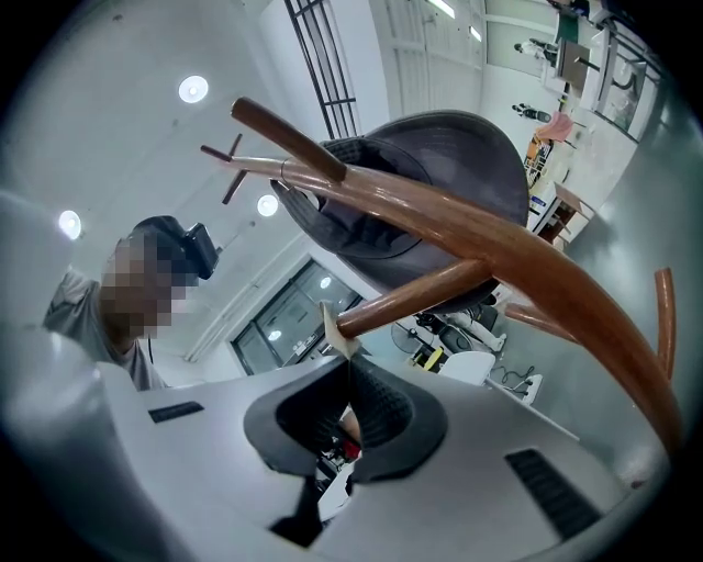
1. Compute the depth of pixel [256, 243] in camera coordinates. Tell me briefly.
Estimated at 4.28 m.
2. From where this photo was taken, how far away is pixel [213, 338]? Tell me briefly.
About 3.74 m.
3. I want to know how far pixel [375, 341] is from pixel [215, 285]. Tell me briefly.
Estimated: 4.31 m.
